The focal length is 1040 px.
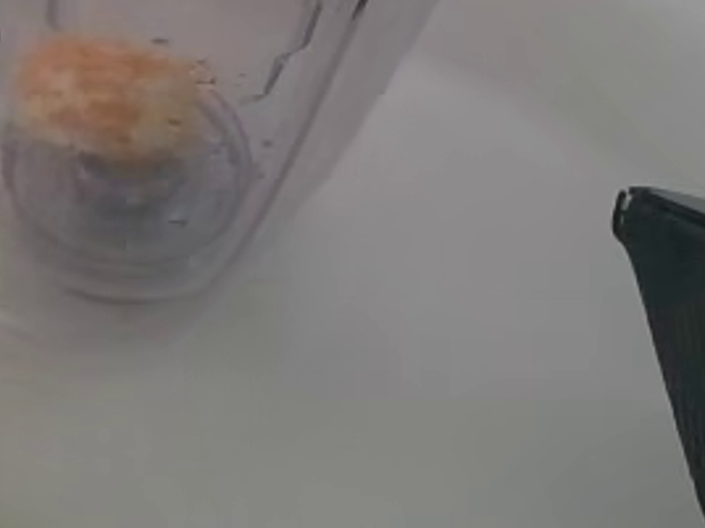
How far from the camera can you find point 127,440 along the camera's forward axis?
0.283 meters

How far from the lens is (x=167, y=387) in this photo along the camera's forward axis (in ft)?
0.960

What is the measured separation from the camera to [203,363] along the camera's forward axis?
0.299 metres

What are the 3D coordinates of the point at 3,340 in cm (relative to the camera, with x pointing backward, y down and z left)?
(-28.6, 2.2, 9.8)

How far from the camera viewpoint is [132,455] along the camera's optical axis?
281 mm

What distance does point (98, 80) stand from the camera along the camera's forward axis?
0.191 meters

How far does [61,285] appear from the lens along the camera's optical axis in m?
0.297

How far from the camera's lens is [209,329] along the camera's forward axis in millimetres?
304

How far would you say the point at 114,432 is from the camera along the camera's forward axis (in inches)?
11.13

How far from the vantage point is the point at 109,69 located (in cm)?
18.5
